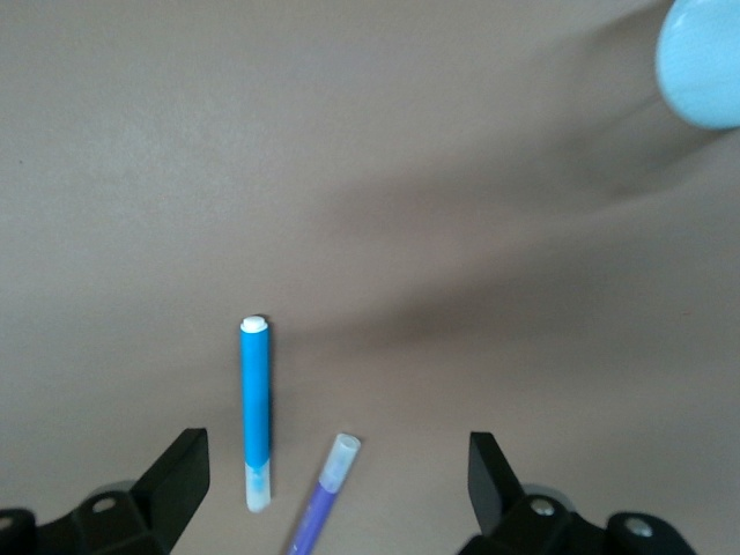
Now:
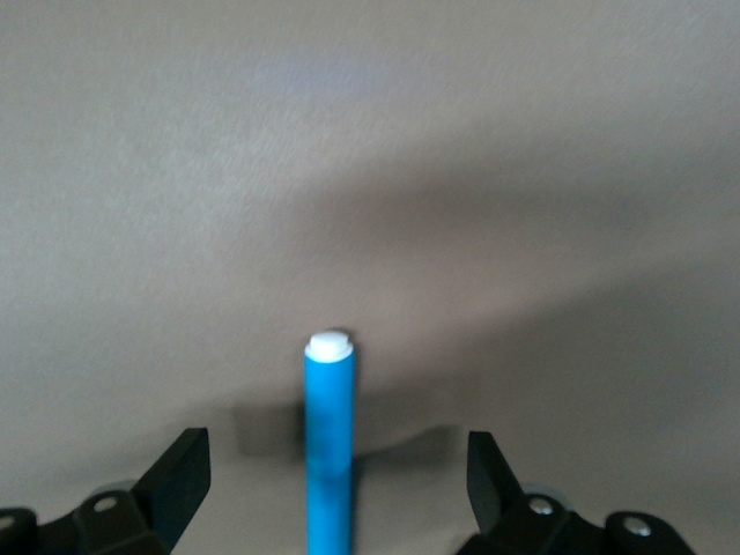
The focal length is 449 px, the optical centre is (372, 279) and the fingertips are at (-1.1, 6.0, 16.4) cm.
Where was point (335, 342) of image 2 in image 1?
[258, 321]
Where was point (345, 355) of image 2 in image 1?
[262, 329]
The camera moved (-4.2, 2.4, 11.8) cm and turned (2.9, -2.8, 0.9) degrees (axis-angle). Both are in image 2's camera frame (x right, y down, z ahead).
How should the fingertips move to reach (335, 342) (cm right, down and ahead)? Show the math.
Match in image 1: (258, 321)
Lens distortion: small
With the camera's turn undone = (258, 321) rotated by (-2.9, 2.8, -0.9) degrees = (281, 345)
Shift in x = 281 − 335 = -54 px
Pixels from centre = 281 − 372 = -91 px
Depth = (focal length × move right − pixels from centre × move ahead) ÷ shift = (449 × (-4.2) − (-91) × 11.8) ÷ (-54) = (-1885.8 − (-1073.8)) ÷ (-54) = -812 ÷ (-54) = 15.0 cm
Right of the camera = (x − centre x) × depth ÷ focal length = (335 − 372) × 15.0 ÷ 449 = -1.2 cm
Down from the camera = (y − centre y) × depth ÷ focal length = (342 − 279) × 15.0 ÷ 449 = 2.1 cm
From the fingertips = (right, down, depth) − fingertips = (-1.2, 2.1, 15.0) − (-1.1, 6.0, 16.4) = (-0.1, -3.9, -1.4) cm
If I closed now, would that point be between the fingertips? no
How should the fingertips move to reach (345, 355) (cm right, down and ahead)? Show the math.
Match in image 1: (262, 329)
Lens distortion: small
With the camera's turn undone = (262, 329) rotated by (-2.9, 2.8, -0.9) degrees = (285, 353)
Shift in x = 285 − 345 = -60 px
Pixels from centre = 285 − 372 = -87 px
Depth = (focal length × move right − pixels from centre × move ahead) ÷ shift = (449 × (-4.2) − (-87) × 11.8) ÷ (-60) = (-1885.8 − (-1026.6)) ÷ (-60) = -859.2 ÷ (-60) = 14.3 cm
Right of the camera = (x − centre x) × depth ÷ focal length = (345 − 372) × 14.3 ÷ 449 = -0.9 cm
Down from the camera = (y − centre y) × depth ÷ focal length = (355 − 279) × 14.3 ÷ 449 = 2.4 cm
From the fingertips = (right, down, depth) − fingertips = (-0.9, 2.4, 14.3) − (-1.1, 6.0, 16.4) = (0.2, -3.6, -2.1) cm
If I closed now, would that point be between the fingertips? no
